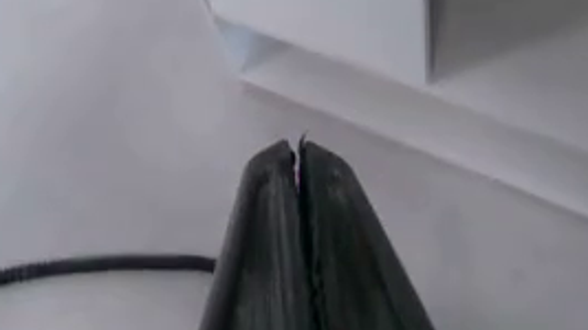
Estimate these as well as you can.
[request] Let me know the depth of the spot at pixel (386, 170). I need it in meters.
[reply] 0.852 m
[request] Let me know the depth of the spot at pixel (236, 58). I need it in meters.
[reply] 0.920 m
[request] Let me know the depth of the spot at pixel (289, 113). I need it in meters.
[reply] 0.914 m
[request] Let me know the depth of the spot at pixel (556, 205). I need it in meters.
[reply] 0.788 m
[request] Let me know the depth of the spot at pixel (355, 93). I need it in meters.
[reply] 0.892 m
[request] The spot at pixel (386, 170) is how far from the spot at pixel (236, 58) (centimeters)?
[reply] 23.9 cm
